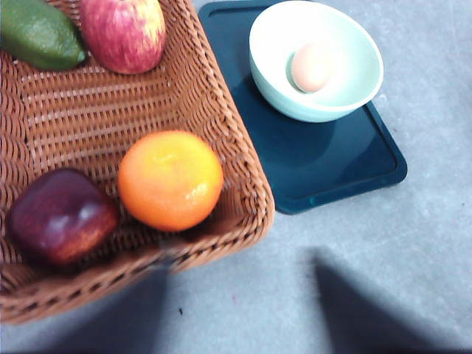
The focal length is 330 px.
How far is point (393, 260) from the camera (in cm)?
31.9
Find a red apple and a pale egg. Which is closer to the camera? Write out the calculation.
Red apple: at (123, 31), depth: about 27.1 cm
Pale egg: at (312, 62), depth: about 36.2 cm
Comparison: 27.1 < 36.2
Closer: red apple
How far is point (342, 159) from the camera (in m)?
0.35
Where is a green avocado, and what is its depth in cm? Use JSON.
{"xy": [38, 35], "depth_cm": 27.0}
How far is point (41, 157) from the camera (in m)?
0.28
